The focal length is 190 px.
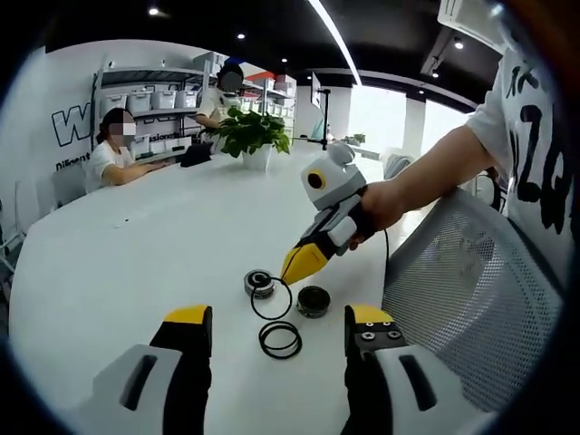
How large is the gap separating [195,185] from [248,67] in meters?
4.005

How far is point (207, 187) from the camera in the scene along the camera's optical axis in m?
0.643

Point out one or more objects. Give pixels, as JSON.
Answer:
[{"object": "thin black rubber ring", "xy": [273, 319]}]

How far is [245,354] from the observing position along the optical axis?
16.7 centimetres

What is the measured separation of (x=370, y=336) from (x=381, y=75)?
524.0 cm

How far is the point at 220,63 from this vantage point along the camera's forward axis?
6.579 feet

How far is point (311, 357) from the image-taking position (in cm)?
16.9

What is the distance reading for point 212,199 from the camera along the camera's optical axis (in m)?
0.539

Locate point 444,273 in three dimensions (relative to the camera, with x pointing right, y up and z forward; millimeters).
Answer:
(209, -70, 185)

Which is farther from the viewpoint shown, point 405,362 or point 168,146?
point 168,146

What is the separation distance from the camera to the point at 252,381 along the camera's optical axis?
0.140m

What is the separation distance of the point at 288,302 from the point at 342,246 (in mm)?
103

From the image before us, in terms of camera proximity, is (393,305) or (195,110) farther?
(195,110)

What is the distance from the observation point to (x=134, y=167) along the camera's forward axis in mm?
765

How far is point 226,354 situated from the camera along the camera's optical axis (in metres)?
0.163

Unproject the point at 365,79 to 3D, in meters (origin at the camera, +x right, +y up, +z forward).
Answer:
(2.094, 3.781, 3.781)

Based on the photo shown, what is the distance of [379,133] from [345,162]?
528.7 centimetres

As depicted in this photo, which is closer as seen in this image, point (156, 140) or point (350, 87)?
point (156, 140)
